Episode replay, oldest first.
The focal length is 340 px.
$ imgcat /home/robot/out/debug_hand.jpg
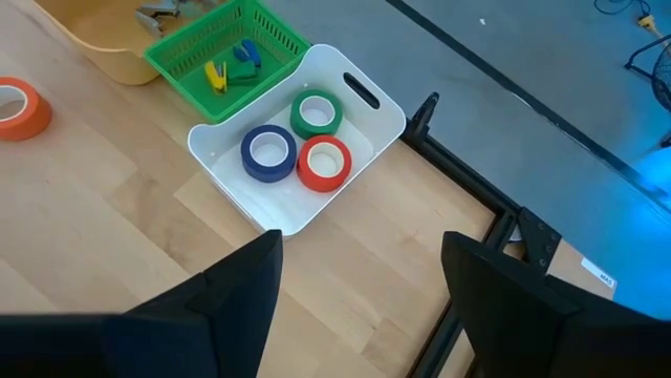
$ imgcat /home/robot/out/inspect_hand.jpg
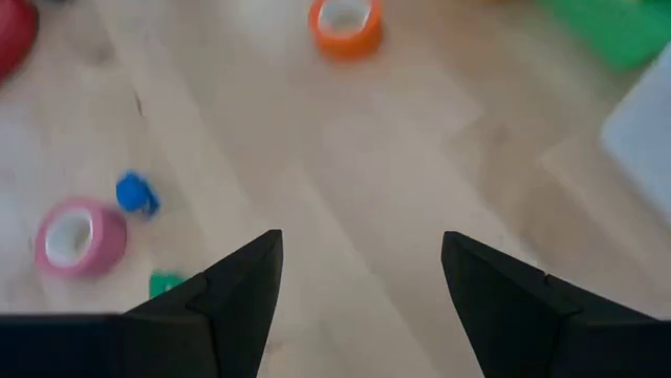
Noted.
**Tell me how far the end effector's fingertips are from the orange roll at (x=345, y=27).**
about 9.5 inches

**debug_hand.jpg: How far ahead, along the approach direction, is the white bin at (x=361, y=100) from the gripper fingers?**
about 12.3 inches

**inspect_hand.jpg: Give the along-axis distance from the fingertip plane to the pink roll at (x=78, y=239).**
about 5.9 inches

